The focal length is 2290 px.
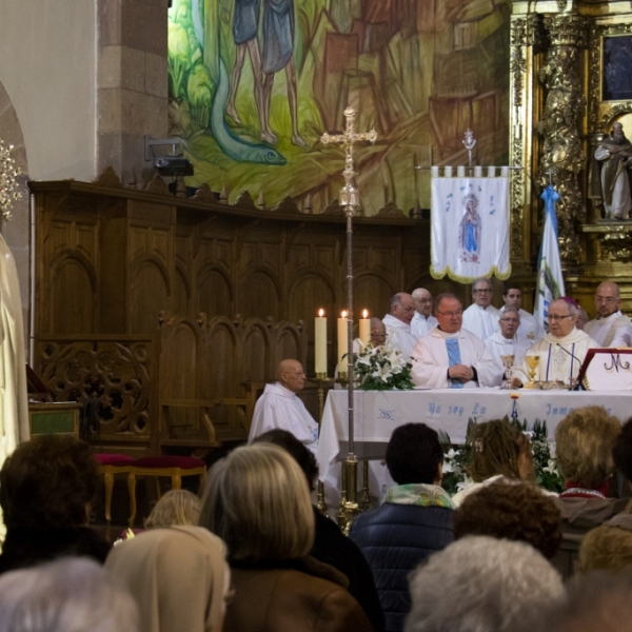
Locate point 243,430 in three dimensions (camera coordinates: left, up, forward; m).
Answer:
(0.66, -1.04, 20.91)

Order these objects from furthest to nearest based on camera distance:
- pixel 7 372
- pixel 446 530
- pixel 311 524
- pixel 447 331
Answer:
pixel 447 331, pixel 7 372, pixel 446 530, pixel 311 524

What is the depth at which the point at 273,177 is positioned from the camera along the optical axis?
28301mm

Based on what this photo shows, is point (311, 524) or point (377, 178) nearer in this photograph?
point (311, 524)

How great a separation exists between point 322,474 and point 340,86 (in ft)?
47.4

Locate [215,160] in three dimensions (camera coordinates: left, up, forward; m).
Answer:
(1.19, 1.84, 27.13)

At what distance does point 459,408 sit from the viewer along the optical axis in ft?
49.6

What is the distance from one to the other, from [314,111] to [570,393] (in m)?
14.8

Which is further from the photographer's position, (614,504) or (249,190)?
(249,190)

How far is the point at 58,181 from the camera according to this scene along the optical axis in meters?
21.0

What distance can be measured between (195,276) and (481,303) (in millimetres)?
3105

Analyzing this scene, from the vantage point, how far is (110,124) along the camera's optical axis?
23.5 meters

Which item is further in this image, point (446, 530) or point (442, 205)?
point (442, 205)

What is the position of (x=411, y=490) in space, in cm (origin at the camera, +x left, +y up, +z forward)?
(-31, -57, 752)

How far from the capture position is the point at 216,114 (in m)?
27.3

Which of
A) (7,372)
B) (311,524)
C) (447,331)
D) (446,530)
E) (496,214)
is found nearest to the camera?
(311,524)

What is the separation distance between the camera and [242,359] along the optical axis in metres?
21.6

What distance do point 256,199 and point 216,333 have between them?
6.84 metres

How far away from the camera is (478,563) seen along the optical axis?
345cm

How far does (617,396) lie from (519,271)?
521 inches

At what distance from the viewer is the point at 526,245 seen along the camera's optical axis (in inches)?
1092

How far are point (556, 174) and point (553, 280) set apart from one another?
1.75m

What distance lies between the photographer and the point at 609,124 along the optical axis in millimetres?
27685
